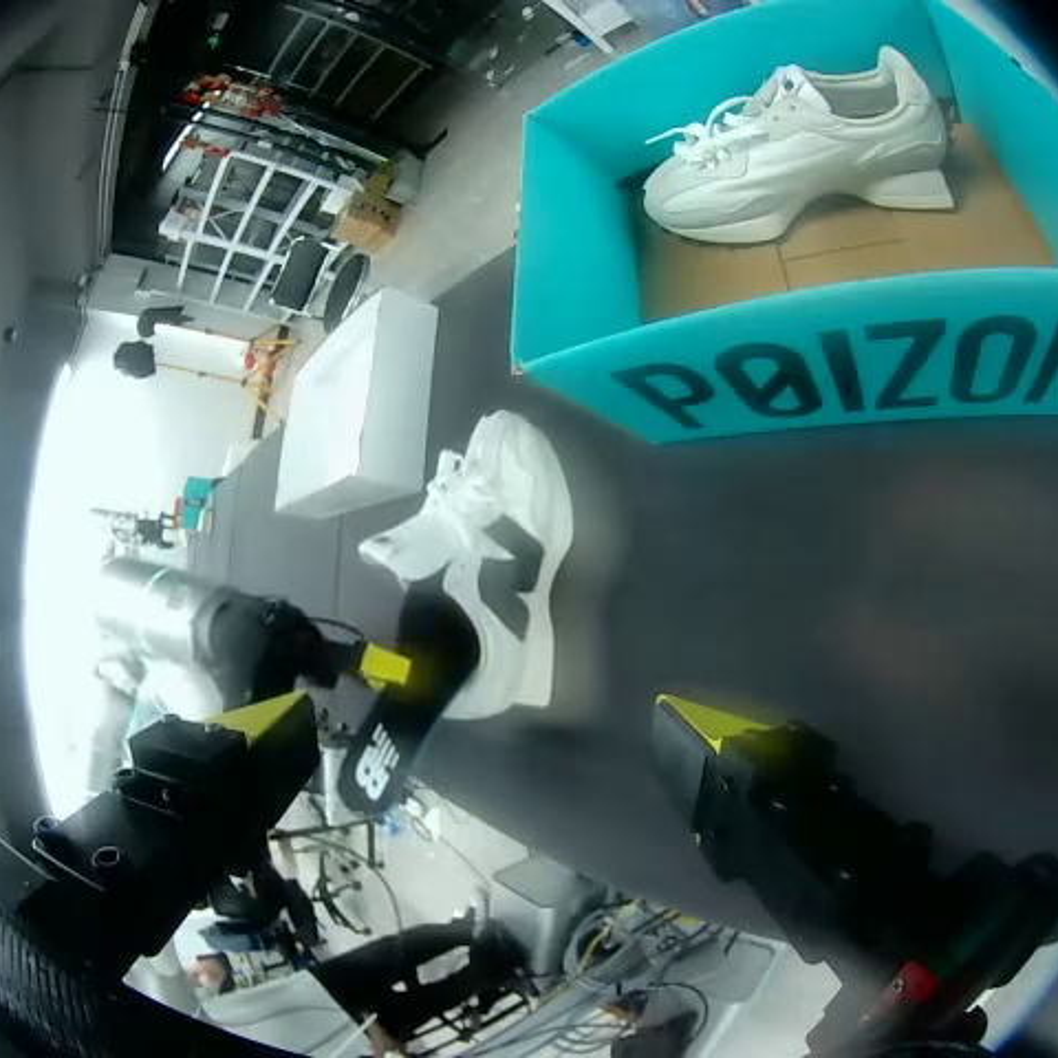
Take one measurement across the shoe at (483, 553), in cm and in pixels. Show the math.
Physical size ≈ 22.6 cm
Edges: (438, 467), (553, 683)
Apparent size = sqrt((553 - 438)^2 + (683 - 467)^2) = 245 px
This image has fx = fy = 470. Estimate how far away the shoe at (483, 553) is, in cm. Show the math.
Distance from the camera = focal length * physical size / apparent size = 470 * 22.6 / 245 = 43.4 cm
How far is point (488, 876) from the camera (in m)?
1.46
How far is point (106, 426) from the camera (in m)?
3.33
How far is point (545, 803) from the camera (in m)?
0.40
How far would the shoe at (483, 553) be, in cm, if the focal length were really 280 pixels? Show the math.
Distance from the camera = focal length * physical size / apparent size = 280 * 22.6 / 245 = 25.8 cm
